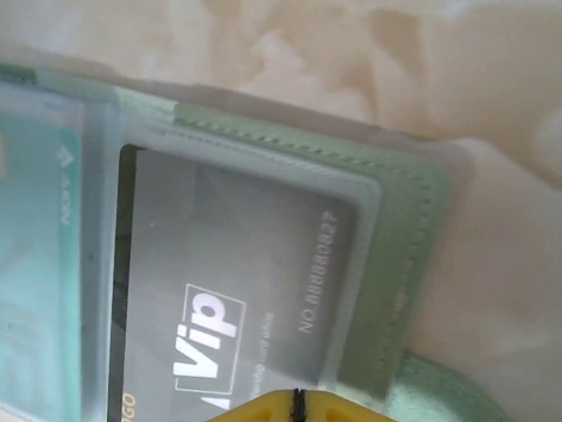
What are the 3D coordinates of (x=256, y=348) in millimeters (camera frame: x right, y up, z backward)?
(-6, -31, -104)

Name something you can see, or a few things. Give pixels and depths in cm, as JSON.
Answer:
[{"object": "teal credit card", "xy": [2, 282], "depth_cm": 12.4}]

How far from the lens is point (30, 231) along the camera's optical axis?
116mm

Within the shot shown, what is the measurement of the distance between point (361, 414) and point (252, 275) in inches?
1.47

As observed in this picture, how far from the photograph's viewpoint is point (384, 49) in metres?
0.09

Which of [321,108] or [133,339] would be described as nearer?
[321,108]

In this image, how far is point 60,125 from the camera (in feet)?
0.34

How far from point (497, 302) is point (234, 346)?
5.7 cm

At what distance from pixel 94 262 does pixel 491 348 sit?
0.09 metres

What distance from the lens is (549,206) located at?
0.08 meters

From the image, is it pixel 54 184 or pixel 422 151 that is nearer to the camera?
pixel 422 151

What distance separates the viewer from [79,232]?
0.11 metres

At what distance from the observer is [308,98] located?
95 mm

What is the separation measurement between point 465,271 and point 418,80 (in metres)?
0.04

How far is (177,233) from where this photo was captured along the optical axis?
0.10 meters

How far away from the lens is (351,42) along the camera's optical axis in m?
0.09

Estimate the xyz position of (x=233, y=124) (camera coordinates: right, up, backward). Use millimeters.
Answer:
(-10, 18, -101)
